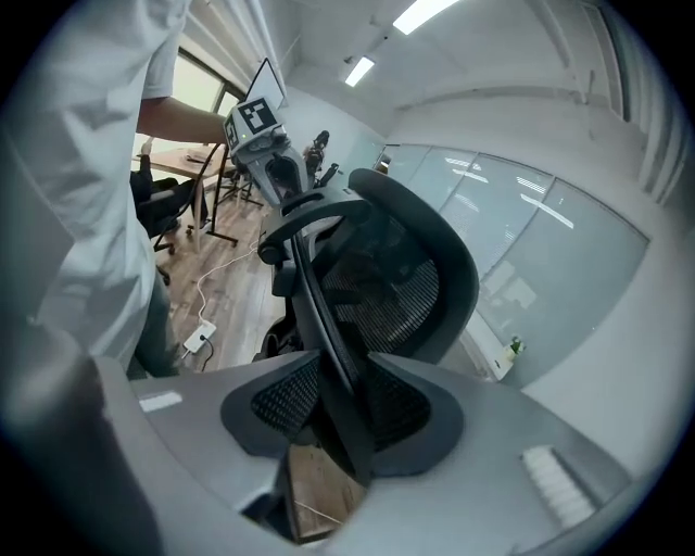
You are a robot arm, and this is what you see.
Input: For this image, determine the depth of the point at (335, 172).
Options: 11.9 feet | 6.0 feet | 23.9 feet
Output: 11.9 feet
Input: Range to the point at (197, 228)?
Options: 2.0 feet | 3.6 feet | 6.4 feet | 1.1 feet
Output: 3.6 feet
Input: Is the point at (232, 277) located more distant from the camera compared to the point at (432, 139)?
Options: No | Yes
Output: No
Input: Estimate the true distance between the point at (232, 277) and the point at (242, 186).
Options: 9.6 feet | 4.7 feet
Output: 4.7 feet
Input: Guess how far the point at (392, 125) is from the lens.
Options: 11.3 feet | 5.8 feet | 2.9 feet | 1.5 feet
Output: 11.3 feet
Input: What's the z-distance of the point at (242, 186) from the camera?
Options: 6.1 feet | 3.6 feet | 10.3 feet | 2.1 feet
Output: 6.1 feet
